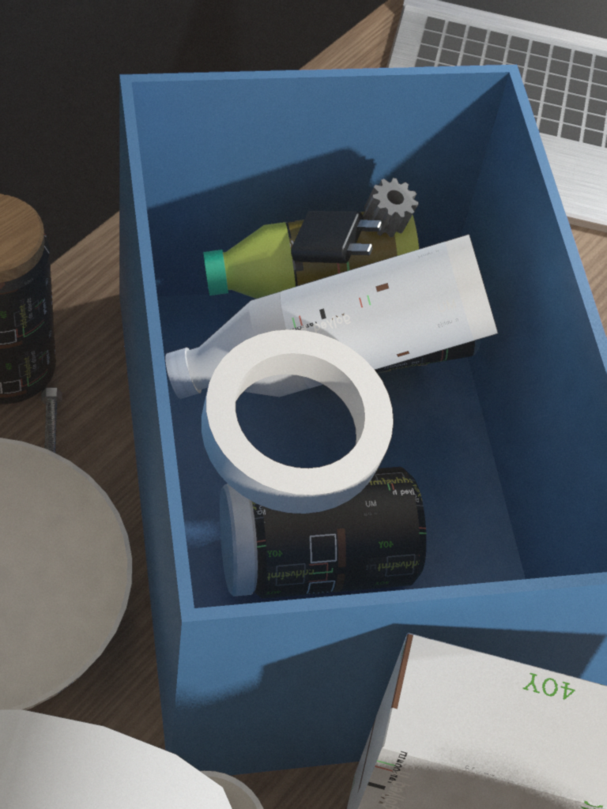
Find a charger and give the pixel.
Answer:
(332,237)

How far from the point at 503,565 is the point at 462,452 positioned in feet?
0.304

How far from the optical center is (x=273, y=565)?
2.986ft

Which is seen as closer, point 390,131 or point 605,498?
point 605,498

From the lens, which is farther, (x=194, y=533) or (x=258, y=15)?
(x=258, y=15)

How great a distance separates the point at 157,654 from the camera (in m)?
0.918

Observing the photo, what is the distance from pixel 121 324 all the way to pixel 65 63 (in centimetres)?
38.8

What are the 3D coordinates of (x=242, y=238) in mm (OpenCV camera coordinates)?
(-44, -120, 1057)

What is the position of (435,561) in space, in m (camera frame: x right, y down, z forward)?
(0.089, 0.107, 0.994)

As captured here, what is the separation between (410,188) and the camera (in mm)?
1039

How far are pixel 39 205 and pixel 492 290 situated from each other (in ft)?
1.996

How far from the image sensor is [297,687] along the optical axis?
31.47 inches

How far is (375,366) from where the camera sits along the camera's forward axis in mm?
901

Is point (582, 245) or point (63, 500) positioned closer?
point (63, 500)

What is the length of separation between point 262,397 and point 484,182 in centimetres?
22.0

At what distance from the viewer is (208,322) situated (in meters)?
1.089

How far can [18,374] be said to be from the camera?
39.42 inches

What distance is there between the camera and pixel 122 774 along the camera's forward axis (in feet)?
1.351
